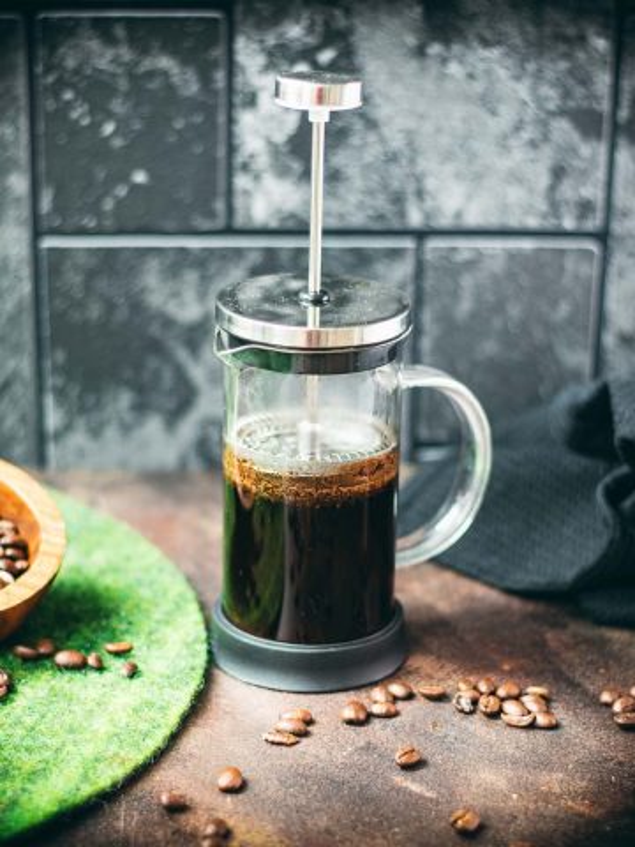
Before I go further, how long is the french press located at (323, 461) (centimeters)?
24.3 cm
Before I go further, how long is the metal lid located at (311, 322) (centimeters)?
7.4 cm
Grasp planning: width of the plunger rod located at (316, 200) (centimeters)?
0.5 cm
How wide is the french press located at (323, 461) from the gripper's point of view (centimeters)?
10.5 cm
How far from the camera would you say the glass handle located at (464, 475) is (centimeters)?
89.2 cm
